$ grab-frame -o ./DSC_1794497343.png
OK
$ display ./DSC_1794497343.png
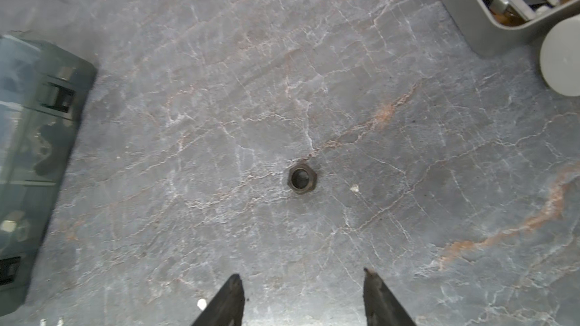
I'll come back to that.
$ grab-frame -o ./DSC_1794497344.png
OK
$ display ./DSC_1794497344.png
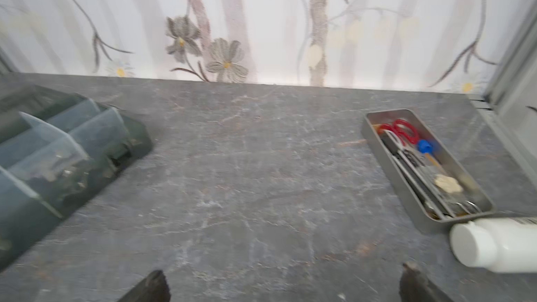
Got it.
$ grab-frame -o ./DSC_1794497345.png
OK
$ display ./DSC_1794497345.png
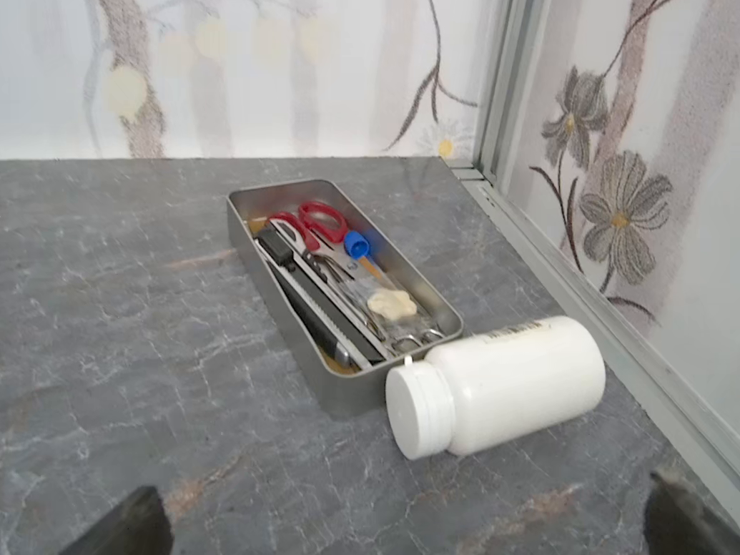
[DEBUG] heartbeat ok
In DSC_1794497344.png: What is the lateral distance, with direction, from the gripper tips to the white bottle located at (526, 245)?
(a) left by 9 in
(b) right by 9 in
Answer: (b) right by 9 in
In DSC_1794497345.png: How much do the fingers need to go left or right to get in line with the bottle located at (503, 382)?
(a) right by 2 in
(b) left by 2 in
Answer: (a) right by 2 in
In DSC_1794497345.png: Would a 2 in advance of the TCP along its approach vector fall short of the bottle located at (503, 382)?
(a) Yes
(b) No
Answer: (a) Yes
